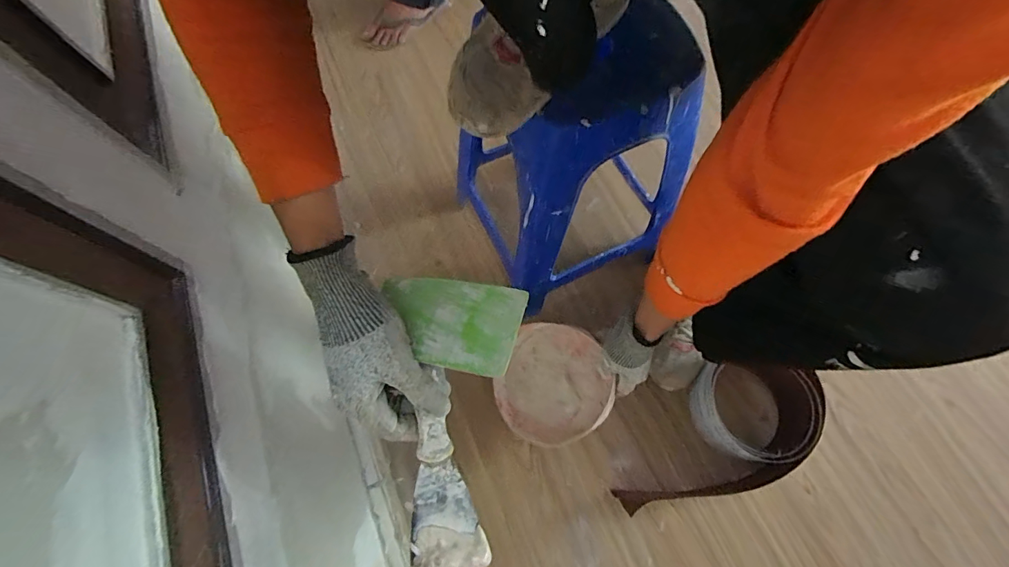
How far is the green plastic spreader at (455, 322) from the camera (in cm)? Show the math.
Edges: (382, 293), (522, 321)
Actual size ≈ 12.6 cm
Size in the image = sqrt((522 - 382)^2 + (321 - 293)^2) = 143 px
Focal length ≈ 430 px
Distance = focal length * actual size / size in the image = 430 * 12.6 / 143 = 37.9 cm
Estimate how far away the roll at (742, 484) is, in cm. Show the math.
Edges: (630, 516), (811, 372)
Actual size ≈ 39.8 cm
Size in the image = sqrt((811 - 630)^2 + (516 - 372)^2) = 231 px
Distance = focal length * actual size / size in the image = 430 * 39.8 / 231 = 74.1 cm
